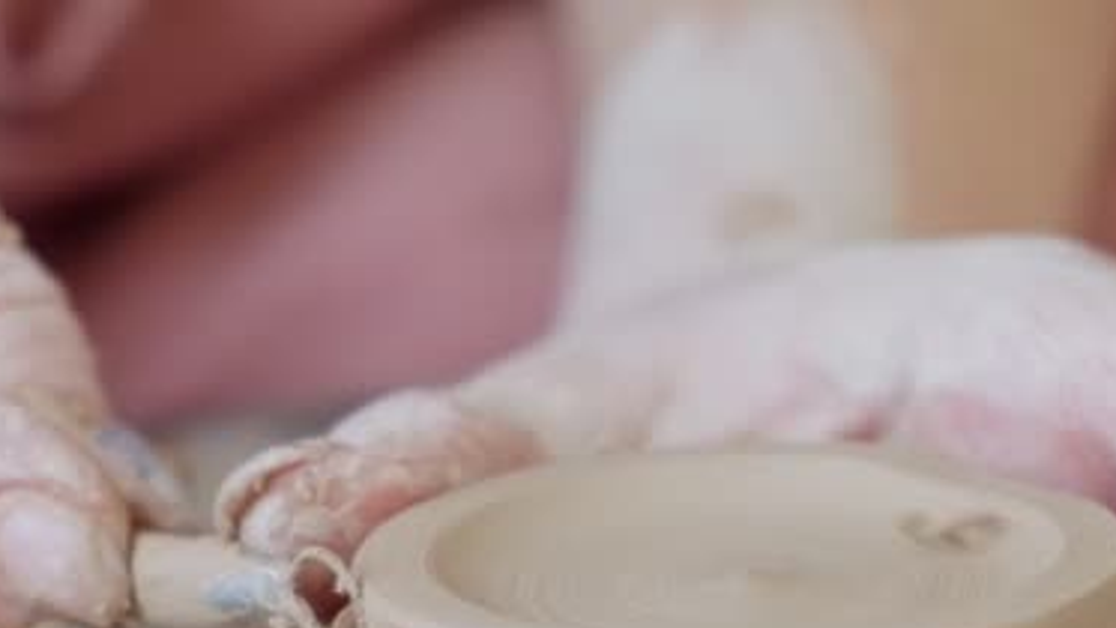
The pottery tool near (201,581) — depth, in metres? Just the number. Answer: 0.400
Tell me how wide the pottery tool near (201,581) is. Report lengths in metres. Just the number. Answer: 0.010
